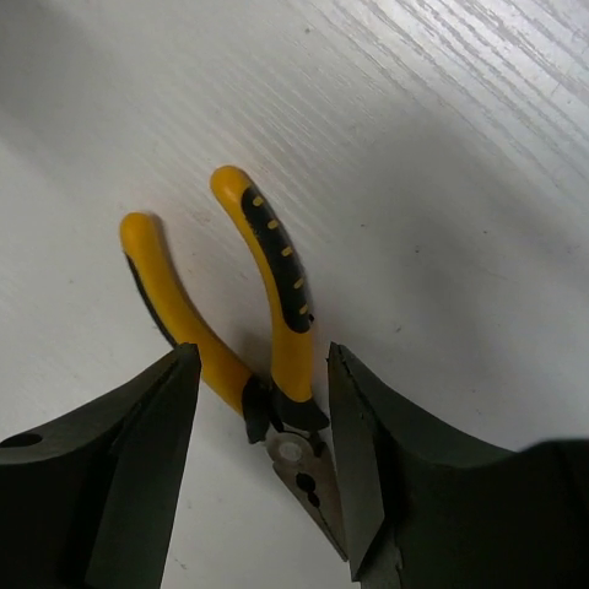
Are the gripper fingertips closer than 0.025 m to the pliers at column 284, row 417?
no

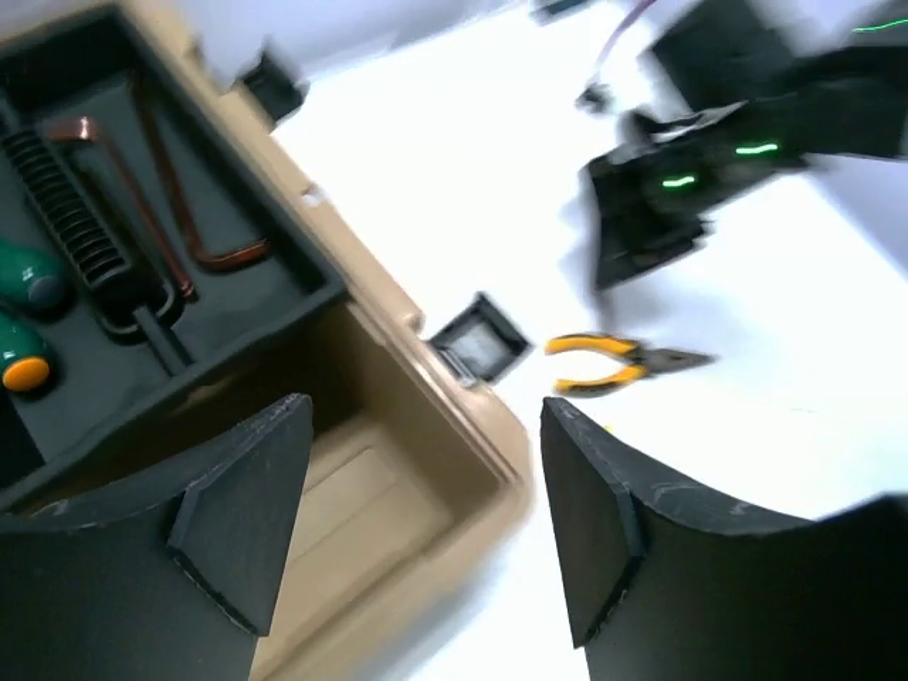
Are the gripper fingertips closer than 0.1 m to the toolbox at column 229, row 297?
no

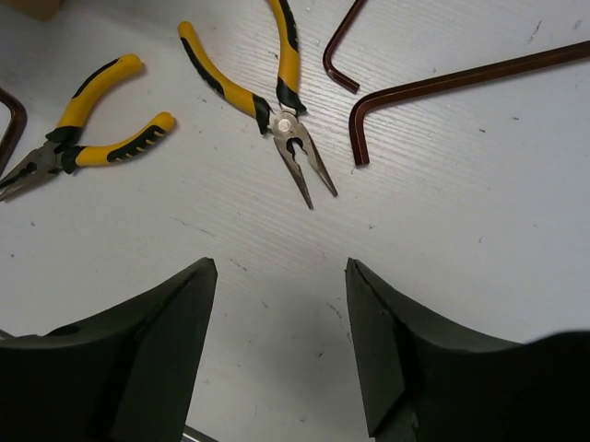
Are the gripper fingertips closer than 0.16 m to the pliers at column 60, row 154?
no

